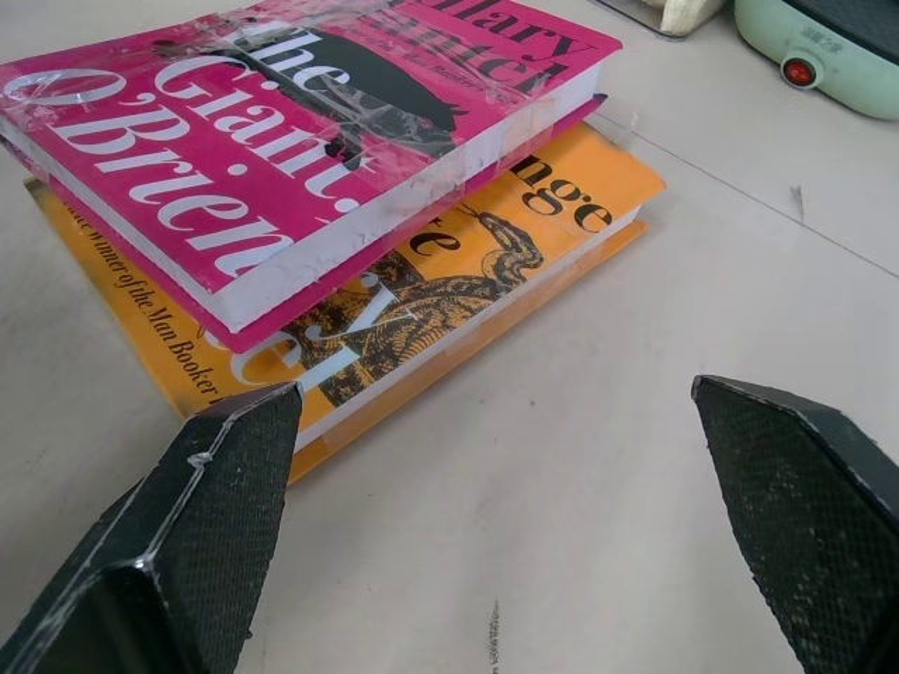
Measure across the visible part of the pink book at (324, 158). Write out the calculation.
Real size ≈ 23.2 cm
Endpoints: (84, 217), (595, 93)
Size in the image = √((595 − 84)² + (217 − 93)²) = 526 px
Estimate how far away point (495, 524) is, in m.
0.201
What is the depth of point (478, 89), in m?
0.238
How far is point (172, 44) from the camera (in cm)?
24.1
